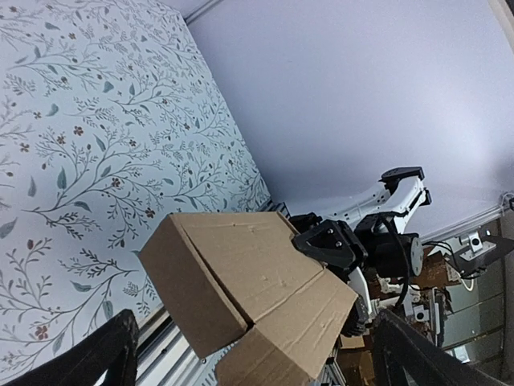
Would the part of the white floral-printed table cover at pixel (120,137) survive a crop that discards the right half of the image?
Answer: Yes
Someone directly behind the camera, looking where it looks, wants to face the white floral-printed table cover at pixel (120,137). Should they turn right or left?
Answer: Left
